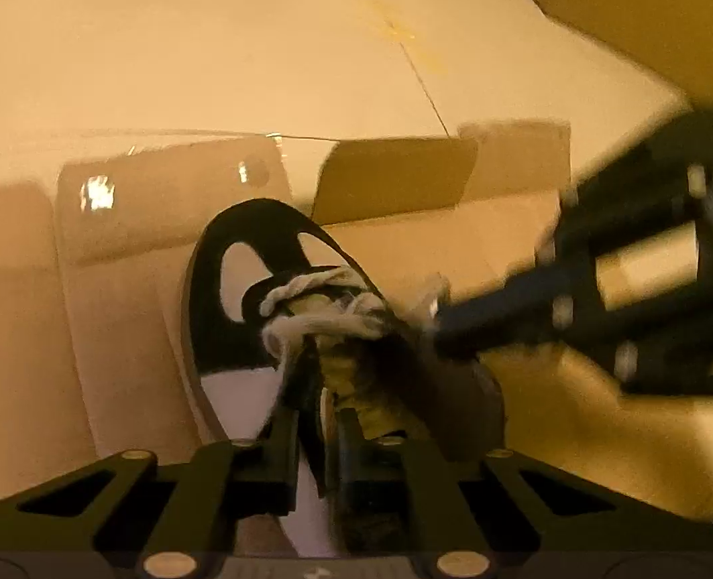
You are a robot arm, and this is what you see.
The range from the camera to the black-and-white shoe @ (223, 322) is 0.220 m.
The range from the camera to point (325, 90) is 0.415 m.
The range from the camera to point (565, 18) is 0.775 m.
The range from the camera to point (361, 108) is 0.419 m.
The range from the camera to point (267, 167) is 0.315 m.
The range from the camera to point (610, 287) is 0.405 m.
